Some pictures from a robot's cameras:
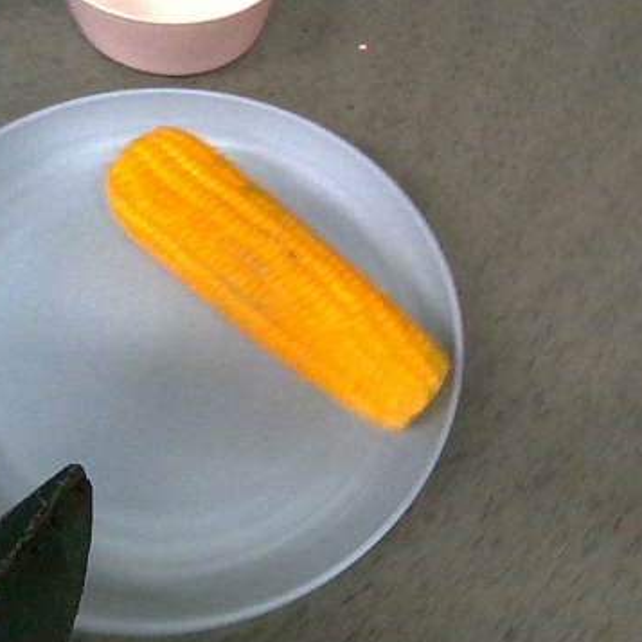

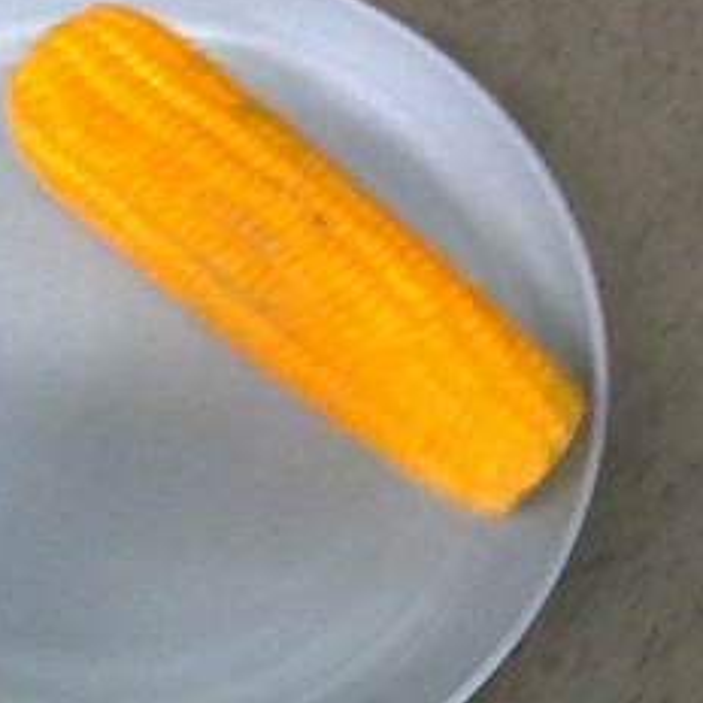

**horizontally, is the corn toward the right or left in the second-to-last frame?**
left

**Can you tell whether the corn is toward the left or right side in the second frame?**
left

